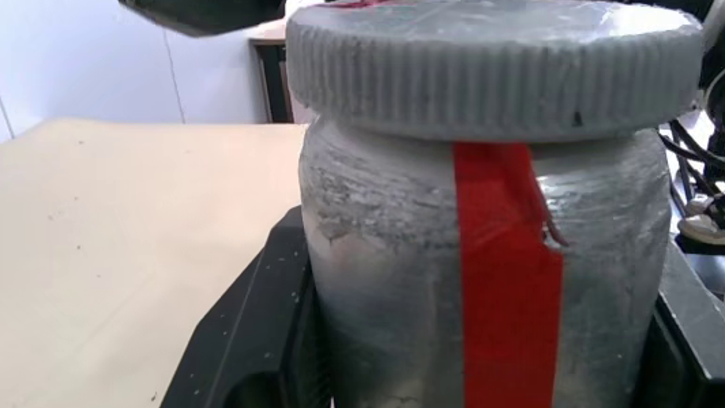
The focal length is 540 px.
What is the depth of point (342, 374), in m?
0.069
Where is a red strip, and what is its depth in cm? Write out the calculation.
Location: (513, 273)
Endpoints: (463, 325), (559, 322)
Apparent size = √((559 − 463)² + (325 − 322)²) = 96 px
Real size ≈ 1.0 cm
Distance = focal length × real size ÷ apparent size = 540 × 1.0 ÷ 96 = 5.6 cm
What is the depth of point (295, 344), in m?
0.060
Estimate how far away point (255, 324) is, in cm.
6.2
